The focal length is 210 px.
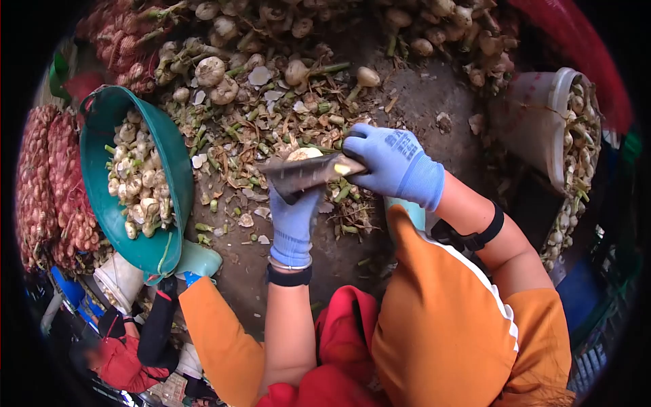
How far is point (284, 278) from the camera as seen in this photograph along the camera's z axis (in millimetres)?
277

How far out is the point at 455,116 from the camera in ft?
1.257

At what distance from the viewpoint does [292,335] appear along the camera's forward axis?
26.2 cm

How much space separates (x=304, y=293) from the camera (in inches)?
11.43

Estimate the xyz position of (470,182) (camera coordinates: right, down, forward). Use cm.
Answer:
(35.6, -6.0, 44.5)

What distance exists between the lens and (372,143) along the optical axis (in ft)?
0.773

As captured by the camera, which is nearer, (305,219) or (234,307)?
(305,219)

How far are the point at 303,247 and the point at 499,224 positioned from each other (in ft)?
0.905

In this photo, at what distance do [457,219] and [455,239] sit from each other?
0.221ft

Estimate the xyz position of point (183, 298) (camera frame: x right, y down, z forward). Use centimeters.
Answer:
(-42.7, 26.8, 44.2)

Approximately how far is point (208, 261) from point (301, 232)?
45.4cm

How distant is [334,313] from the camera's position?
1.179ft

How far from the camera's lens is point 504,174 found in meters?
0.423

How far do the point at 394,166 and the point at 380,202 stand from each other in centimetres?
28.4

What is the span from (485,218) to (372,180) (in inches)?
6.58

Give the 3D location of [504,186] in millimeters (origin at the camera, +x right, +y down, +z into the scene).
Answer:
(492, -56, 440)

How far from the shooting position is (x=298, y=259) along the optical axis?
0.874ft

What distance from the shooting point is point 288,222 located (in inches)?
10.05

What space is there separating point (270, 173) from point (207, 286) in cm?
47.1

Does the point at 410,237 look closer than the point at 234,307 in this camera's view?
Yes
